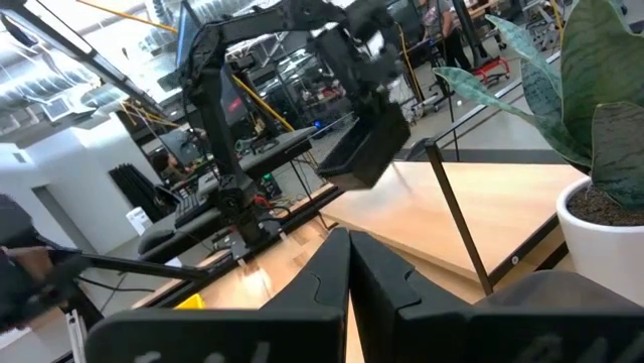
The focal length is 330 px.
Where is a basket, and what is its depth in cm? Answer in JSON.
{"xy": [364, 149], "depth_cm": 54.7}
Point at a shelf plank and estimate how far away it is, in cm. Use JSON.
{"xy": [483, 211], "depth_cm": 39.3}
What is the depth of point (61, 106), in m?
3.958
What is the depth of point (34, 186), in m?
4.167
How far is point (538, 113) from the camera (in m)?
0.264
